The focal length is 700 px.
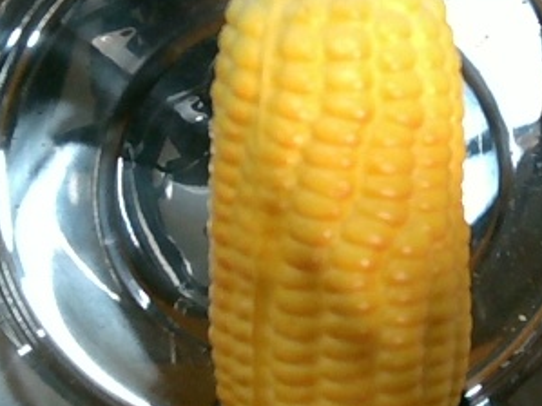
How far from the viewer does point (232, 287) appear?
0.390ft

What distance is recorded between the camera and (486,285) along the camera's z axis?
0.217 metres

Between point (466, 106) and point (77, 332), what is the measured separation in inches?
5.19

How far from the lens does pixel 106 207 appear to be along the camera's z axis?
0.716 feet

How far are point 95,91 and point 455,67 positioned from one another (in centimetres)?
12.3

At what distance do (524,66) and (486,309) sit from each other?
0.077 m

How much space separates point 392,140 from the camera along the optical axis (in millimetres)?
104

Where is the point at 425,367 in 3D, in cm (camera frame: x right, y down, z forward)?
(2.6, 2.8, 11.8)

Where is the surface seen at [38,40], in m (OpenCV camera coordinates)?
(-0.058, -0.042, 0.188)

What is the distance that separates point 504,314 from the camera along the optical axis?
0.702ft

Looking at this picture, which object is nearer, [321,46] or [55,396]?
[321,46]

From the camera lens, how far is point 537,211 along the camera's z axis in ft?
0.677

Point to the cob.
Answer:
(345, 211)

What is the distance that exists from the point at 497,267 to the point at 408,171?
4.82 inches

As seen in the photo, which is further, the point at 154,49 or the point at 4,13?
the point at 154,49

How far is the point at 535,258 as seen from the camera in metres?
0.208

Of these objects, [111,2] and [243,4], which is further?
[111,2]

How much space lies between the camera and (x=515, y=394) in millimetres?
208
